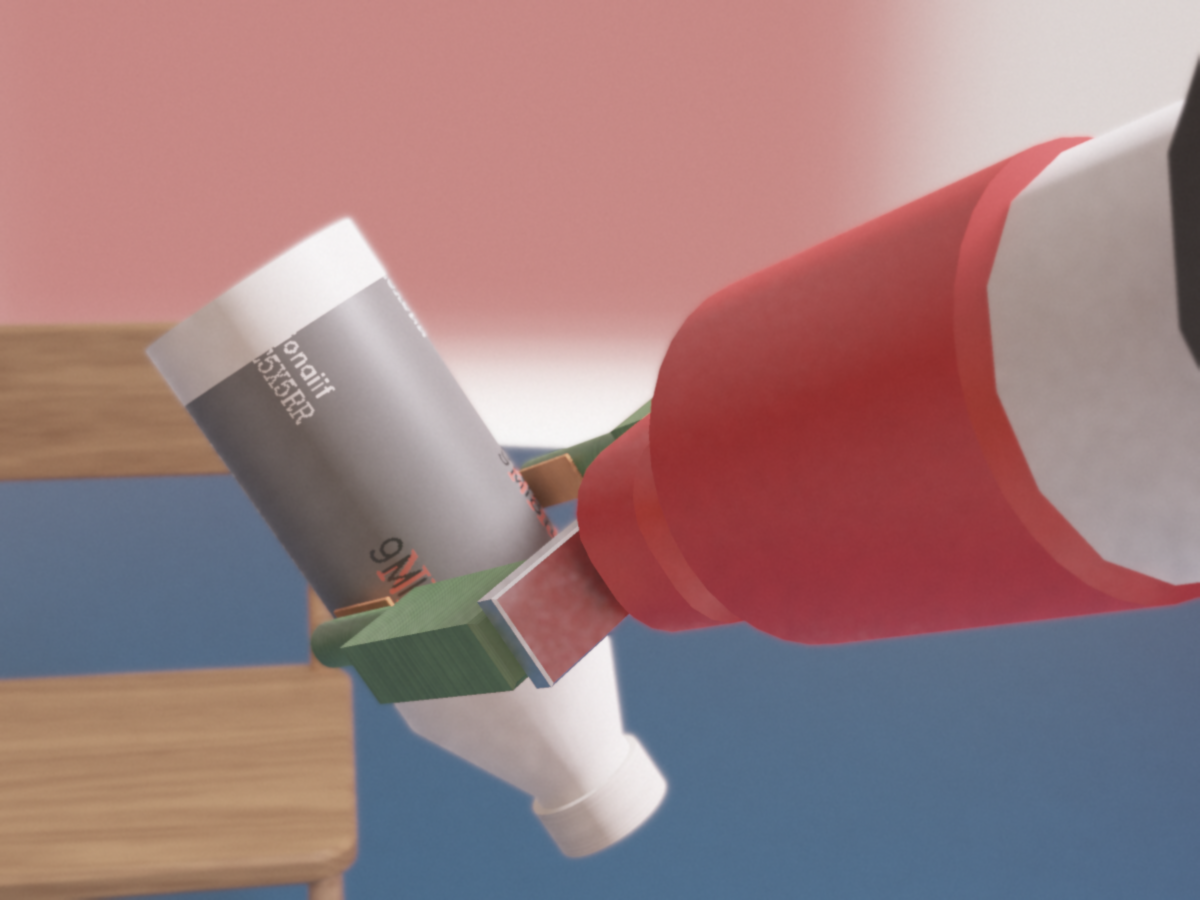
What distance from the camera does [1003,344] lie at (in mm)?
176

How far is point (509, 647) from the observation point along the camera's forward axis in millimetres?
252

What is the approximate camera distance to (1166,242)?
0.518 ft

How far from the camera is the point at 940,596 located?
202mm

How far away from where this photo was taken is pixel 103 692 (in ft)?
5.373

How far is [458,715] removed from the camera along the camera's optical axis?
0.345 meters

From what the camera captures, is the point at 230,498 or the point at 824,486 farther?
the point at 230,498

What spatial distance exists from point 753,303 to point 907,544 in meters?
0.045

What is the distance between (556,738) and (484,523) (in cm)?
5.3

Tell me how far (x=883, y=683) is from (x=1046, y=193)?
2.710 m

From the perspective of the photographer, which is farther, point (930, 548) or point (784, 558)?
point (784, 558)

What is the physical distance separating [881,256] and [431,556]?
0.538 feet

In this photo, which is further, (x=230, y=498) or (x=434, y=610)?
(x=230, y=498)

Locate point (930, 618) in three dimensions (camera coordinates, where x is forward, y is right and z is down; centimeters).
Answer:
(21.1, 4.5, 2.3)

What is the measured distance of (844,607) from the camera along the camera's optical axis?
8.54 inches

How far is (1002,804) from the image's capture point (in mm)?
2380

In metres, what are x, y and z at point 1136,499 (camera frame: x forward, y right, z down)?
(0.170, 0.059, 0.005)

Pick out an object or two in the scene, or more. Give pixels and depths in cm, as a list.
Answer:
- bottle (397, 504): 33.4 cm
